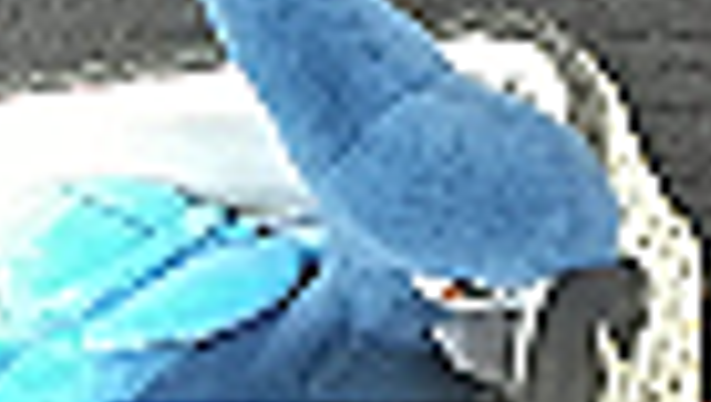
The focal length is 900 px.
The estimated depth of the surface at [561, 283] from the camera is 20.7cm.
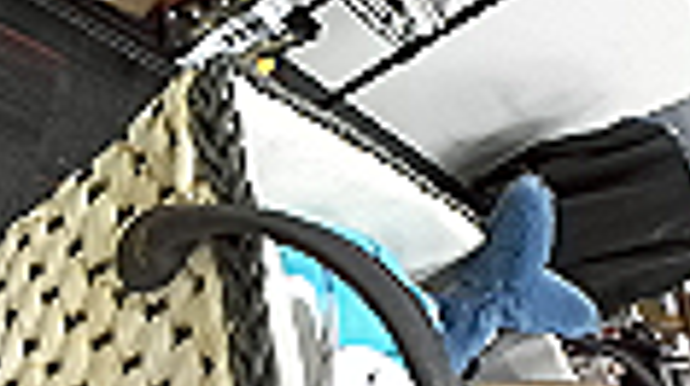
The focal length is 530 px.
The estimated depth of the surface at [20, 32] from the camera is 108.3cm.
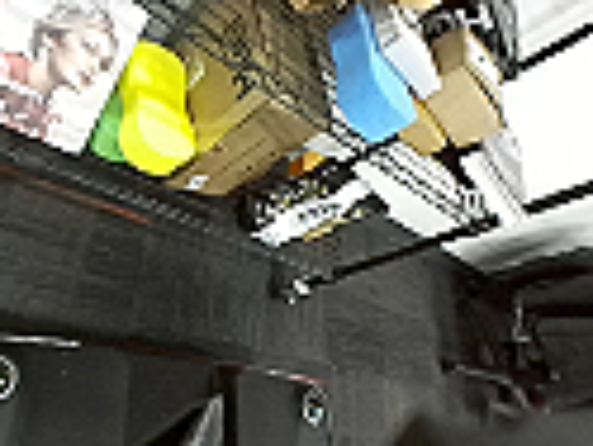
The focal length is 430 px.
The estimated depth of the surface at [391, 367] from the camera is 150.9cm.
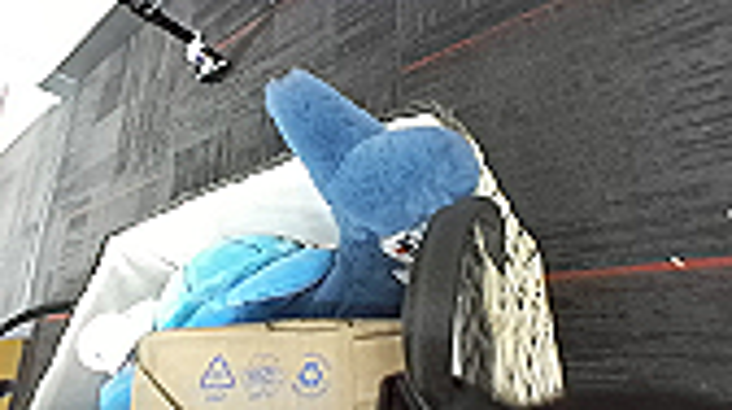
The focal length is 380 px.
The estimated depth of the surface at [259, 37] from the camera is 84.9cm.
